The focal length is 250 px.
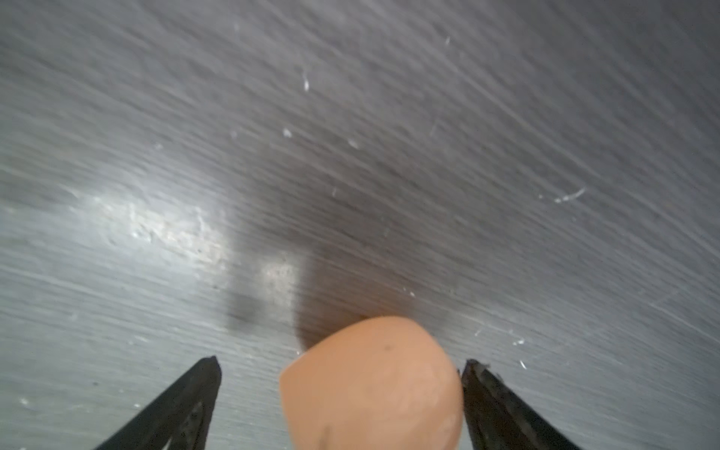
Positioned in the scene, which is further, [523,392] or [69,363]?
[523,392]

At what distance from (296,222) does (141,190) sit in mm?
50

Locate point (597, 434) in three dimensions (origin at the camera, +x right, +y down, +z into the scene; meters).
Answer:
(0.164, 0.126, 0.165)

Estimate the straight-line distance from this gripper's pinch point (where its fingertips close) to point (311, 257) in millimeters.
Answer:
42

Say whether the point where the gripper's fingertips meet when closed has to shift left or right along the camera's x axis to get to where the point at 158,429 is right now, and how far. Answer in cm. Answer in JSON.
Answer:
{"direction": "left", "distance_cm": 4.8}

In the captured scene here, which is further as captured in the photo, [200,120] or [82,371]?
[82,371]

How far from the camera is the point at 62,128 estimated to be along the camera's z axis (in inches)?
2.87

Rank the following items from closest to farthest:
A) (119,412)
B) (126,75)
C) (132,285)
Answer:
(126,75), (132,285), (119,412)

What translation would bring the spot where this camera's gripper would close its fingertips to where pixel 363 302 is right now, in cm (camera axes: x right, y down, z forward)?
(0.6, -2.1, 1.1)

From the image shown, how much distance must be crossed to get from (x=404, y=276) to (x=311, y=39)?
0.271 ft

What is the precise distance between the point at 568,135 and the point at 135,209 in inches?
5.91

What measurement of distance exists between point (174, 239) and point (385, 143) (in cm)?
7.9

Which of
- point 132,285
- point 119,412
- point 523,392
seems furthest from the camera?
point 523,392

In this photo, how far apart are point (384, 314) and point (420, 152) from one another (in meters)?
0.06

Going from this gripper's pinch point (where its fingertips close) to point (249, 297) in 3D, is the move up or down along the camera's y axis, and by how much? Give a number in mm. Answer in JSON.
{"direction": "up", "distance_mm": 24}

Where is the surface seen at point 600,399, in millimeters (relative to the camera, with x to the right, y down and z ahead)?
(152, 96, 150)

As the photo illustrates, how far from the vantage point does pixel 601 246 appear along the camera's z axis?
0.11m

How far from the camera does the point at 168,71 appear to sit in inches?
2.77

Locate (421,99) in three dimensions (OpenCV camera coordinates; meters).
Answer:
(0.024, -0.038, 0.079)

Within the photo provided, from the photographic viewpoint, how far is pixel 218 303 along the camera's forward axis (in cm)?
10.0

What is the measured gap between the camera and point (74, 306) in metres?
0.10

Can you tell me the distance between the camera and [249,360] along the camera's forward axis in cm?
11.2

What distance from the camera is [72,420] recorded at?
0.12 metres

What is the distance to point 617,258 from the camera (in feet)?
0.36

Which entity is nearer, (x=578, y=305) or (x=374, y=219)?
(x=374, y=219)

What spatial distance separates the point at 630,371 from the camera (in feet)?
0.47

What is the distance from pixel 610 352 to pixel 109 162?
236 millimetres
